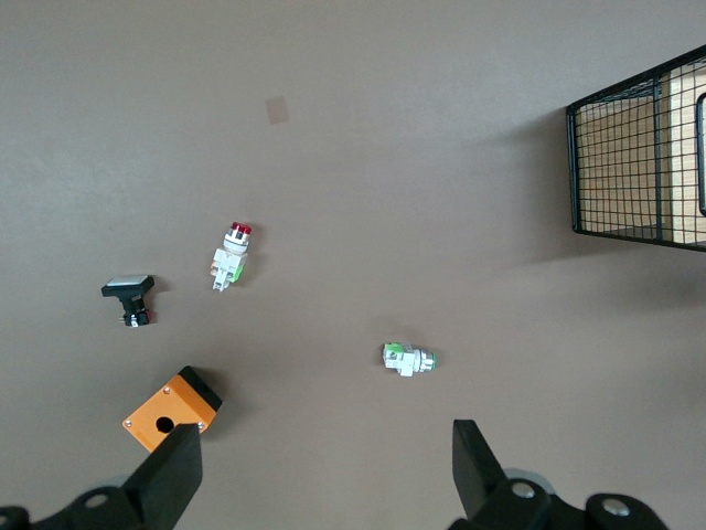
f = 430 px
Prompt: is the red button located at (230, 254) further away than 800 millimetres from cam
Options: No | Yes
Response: No

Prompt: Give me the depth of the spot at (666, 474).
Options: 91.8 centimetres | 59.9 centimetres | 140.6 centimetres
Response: 59.9 centimetres

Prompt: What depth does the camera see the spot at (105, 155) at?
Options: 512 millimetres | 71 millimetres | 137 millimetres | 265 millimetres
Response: 512 millimetres

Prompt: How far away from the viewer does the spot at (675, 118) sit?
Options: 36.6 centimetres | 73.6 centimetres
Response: 36.6 centimetres

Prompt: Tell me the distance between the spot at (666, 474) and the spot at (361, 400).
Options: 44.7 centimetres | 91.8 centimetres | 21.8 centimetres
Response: 44.7 centimetres

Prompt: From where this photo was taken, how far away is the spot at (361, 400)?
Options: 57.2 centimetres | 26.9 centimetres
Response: 57.2 centimetres

